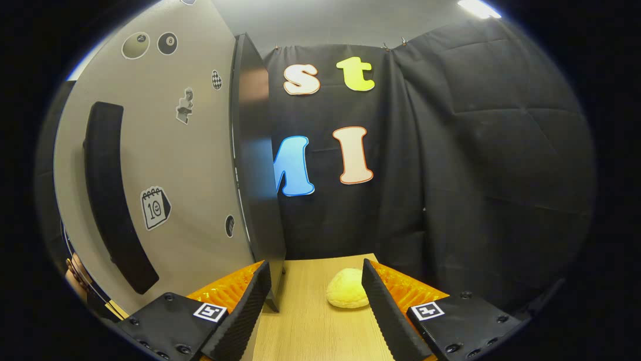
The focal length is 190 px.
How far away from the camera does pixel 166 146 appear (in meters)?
0.151

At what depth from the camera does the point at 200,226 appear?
21.0cm

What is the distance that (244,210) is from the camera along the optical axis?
0.368 meters

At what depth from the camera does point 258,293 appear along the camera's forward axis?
4.21 inches

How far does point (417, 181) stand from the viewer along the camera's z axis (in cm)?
83.6

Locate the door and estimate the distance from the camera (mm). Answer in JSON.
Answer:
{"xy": [185, 164], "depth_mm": 189}

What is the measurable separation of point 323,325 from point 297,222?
0.550 metres

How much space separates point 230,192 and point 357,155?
0.677 m

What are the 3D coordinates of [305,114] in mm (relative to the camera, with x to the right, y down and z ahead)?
(-69, -366, 858)

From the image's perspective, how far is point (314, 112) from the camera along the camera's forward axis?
34.01 inches

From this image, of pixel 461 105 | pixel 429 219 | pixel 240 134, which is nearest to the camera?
pixel 240 134

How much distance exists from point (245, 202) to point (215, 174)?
11.5 cm

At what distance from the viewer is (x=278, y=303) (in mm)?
484

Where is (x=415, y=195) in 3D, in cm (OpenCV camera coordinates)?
(47.0, 8.2, 84.1)

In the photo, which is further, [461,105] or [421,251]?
[421,251]

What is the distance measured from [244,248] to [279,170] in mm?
520

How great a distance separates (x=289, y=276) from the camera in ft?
2.181

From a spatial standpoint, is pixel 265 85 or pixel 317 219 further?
pixel 317 219
